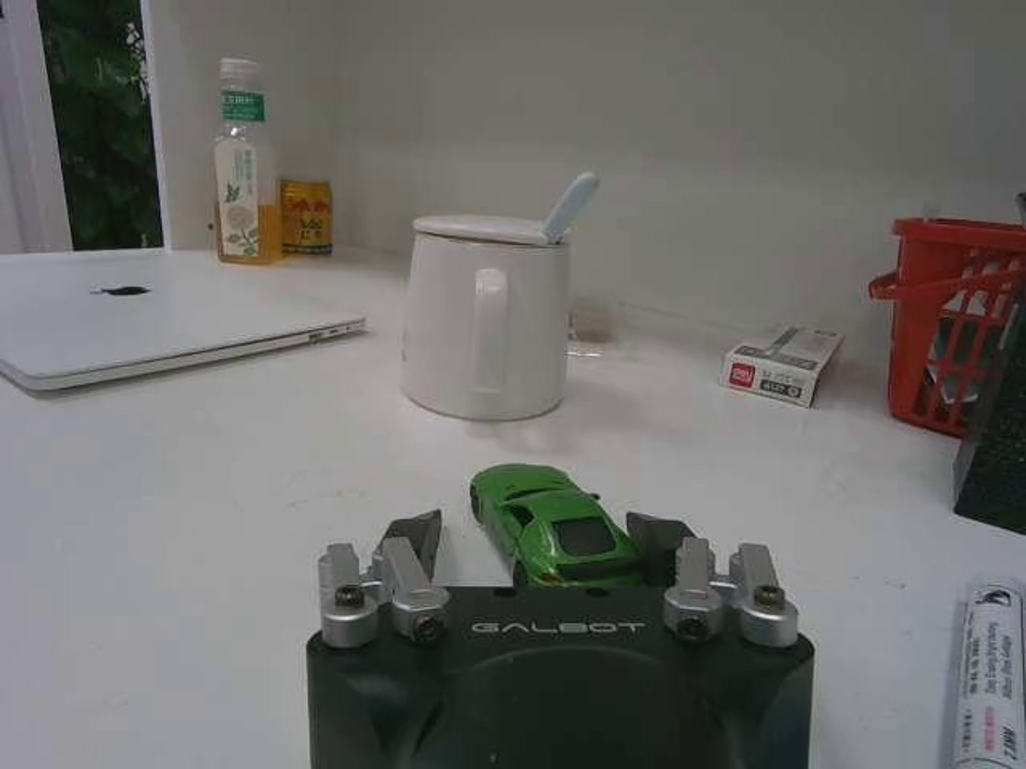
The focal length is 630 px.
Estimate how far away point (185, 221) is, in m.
0.727
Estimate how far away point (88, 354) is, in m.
0.333
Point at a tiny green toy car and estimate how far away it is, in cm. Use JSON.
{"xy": [552, 521], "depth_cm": 19.4}
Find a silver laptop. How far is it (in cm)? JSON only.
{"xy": [145, 313], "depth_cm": 42.2}
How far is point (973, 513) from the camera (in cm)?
26.7
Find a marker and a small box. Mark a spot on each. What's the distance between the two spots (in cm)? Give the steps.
Marker: pixel (985, 675), depth ≈ 16.6 cm
Small box: pixel (781, 362), depth ≈ 39.6 cm
Gap across the image ≈ 10.5 cm
Depth gap = 39.6 - 16.6 = 23.0 cm
Straight-line distance = sqrt(gap across the image^2 + depth gap^2) = sqrt(10.5^2 + 23.0^2) = 25.3 cm
